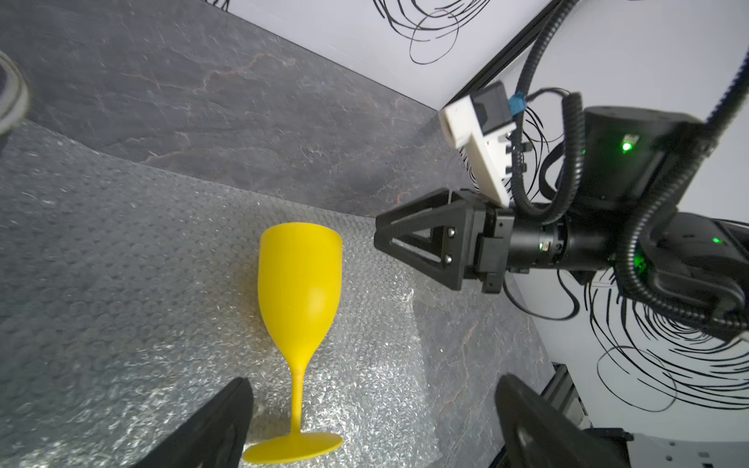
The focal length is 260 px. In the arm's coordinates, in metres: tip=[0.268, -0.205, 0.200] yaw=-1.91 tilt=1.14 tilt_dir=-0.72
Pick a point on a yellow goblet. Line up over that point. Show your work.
Yellow goblet: at (300, 270)
Where the gripper would land: (236, 392)
Offset right in the image ≈ 0.011 m
Offset up in the image ≈ 0.080 m
Image right, in the arm's axes = (cos(yaw), sin(yaw)) = (cos(-1.91), sin(-1.91)) = (-0.333, -0.943)
Image up, in the arm's axes = (-sin(yaw), cos(yaw)) = (0.943, -0.333)
Move = offset right × image right + offset up × image up = 0.011 × (-0.333, -0.943) + 0.080 × (0.943, -0.333) = (0.072, -0.037) m
New position = tip + move = (0.268, -0.205) + (0.072, -0.037) = (0.340, -0.242) m
Distance to move = √(0.072² + (-0.037)²) = 0.081 m
Lined up before moving (within 0.02 m)? 0.081 ≥ 0.02, so no
